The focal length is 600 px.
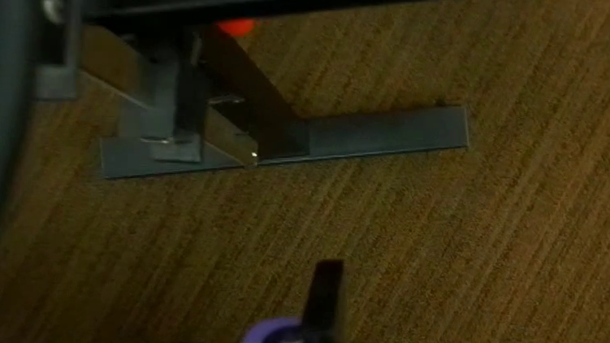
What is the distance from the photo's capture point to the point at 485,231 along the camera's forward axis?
100.3 cm

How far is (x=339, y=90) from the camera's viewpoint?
1072mm

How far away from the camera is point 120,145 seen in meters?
1.060

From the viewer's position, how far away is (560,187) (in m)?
0.993

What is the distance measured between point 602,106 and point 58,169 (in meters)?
0.966

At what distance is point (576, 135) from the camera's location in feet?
3.278

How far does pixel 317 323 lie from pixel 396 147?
2.958 ft

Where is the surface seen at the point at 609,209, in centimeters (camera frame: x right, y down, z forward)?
(53.0, 6.4, 97.6)

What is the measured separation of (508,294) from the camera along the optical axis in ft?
3.231

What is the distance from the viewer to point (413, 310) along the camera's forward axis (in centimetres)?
100.6

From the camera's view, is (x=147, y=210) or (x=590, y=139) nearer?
(x=590, y=139)

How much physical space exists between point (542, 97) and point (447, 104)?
0.167m

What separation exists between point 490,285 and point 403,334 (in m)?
0.173

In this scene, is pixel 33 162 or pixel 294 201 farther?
pixel 33 162

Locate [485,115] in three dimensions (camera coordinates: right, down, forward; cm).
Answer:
(31.7, -10.1, 102.7)

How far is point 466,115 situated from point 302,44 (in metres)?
0.319

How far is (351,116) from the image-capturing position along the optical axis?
40.69 inches

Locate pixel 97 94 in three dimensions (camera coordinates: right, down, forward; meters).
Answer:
(-0.363, -0.133, 1.138)

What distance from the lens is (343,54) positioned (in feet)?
3.541

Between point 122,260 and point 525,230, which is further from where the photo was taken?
point 122,260

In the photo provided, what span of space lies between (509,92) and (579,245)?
0.297 metres
